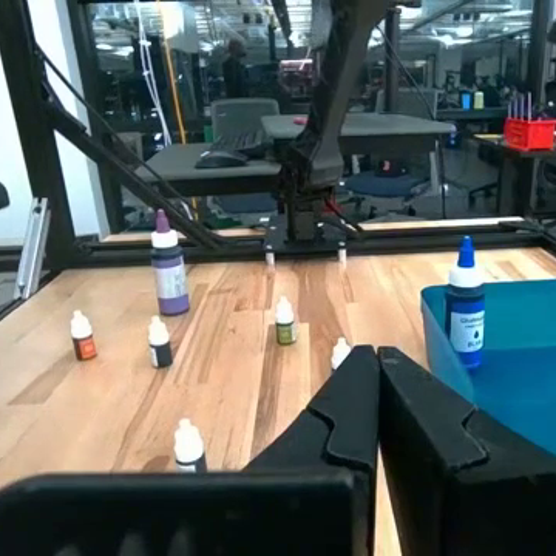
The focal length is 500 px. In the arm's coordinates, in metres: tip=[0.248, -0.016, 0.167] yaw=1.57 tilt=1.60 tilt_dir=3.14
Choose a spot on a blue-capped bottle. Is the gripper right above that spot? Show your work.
Blue-capped bottle: pixel (467, 300)
Where the gripper would land: below the picture
Error right in the picture ≈ 0.106 m
Error up in the picture ≈ 0.302 m
Picture right, in the arm's axes = (cos(yaw), sin(yaw)) = (cos(1.57), sin(1.57)) = (0.001, 1.000)
Picture up, in the arm's axes = (-sin(yaw), cos(yaw)) = (-1.000, 0.001)
Move = error right · picture right + error up · picture up = 0.106 · (0.001, 1.000) + 0.302 · (-1.000, 0.001) = (-0.302, 0.106) m
New position = tip + move = (0.248, -0.016) + (-0.302, 0.106) = (-0.054, 0.090) m
Distance to move = √((-0.302)² + 0.106²) = 0.320 m
Lined up (within 0.02 m)? 0.320 ≥ 0.02, so no
